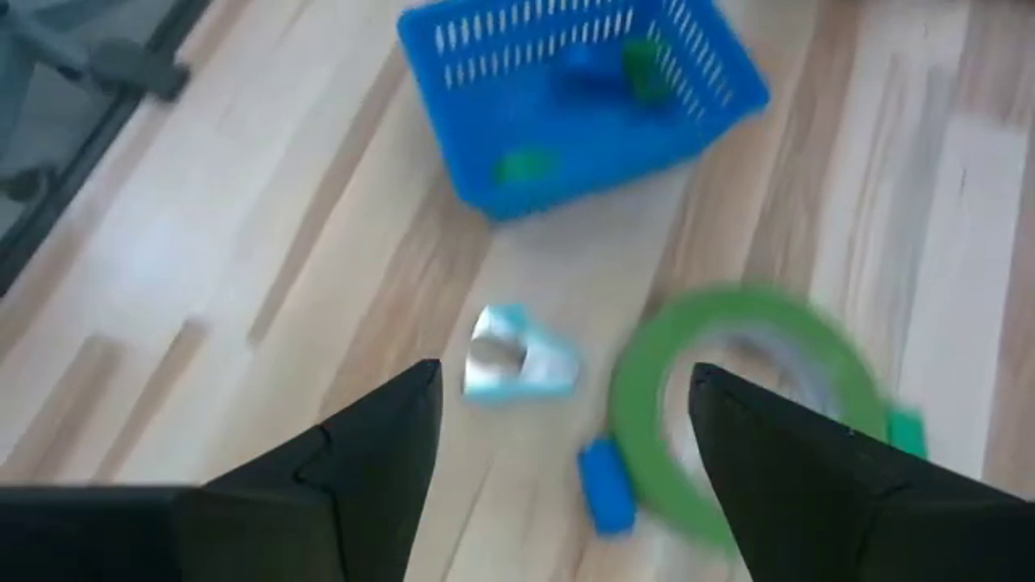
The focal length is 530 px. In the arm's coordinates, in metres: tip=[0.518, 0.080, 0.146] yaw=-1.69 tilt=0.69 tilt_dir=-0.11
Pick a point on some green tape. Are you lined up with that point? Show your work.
Green tape: at (728, 307)
Where the gripper would land if lowered straight down: (544, 436)
Gap right in the image ≈ 0.087 m
Gap up in the image ≈ 0.058 m
Image right, in the arm's axes = (cos(yaw), sin(yaw)) = (cos(-1.69), sin(-1.69)) = (-0.119, -0.993)
Image up, in the arm's axes = (-sin(yaw), cos(yaw)) = (0.993, -0.119)
Move = gap right × image right + gap up × image up = 0.087 × (-0.119, -0.993) + 0.058 × (0.993, -0.119) = (0.047, -0.093) m
New position = tip + move = (0.518, 0.080) + (0.047, -0.093) = (0.565, -0.013) m
Distance to move = √(0.047² + (-0.093)²) = 0.104 m
Lined up (within 0.02 m)? 0.104 ≥ 0.02, so no
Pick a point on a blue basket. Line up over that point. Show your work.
Blue basket: at (490, 47)
Where the gripper would land if lowered straight down: (544, 436)
Gap right in the image ≈ -0.029 m
Gap up in the image ≈ 0.205 m
Image right, in the arm's axes = (cos(yaw), sin(yaw)) = (cos(-1.69), sin(-1.69)) = (-0.119, -0.993)
Image up, in the arm's axes = (-sin(yaw), cos(yaw)) = (0.993, -0.119)
Move = gap right × image right + gap up × image up = -0.029 × (-0.119, -0.993) + 0.205 × (0.993, -0.119) = (0.207, 0.004) m
New position = tip + move = (0.518, 0.080) + (0.207, 0.004) = (0.725, 0.084) m
Distance to move = √(0.207² + 0.004²) = 0.207 m
Lined up to begin with (within 0.02 m)? 0.207 ≥ 0.02, so no
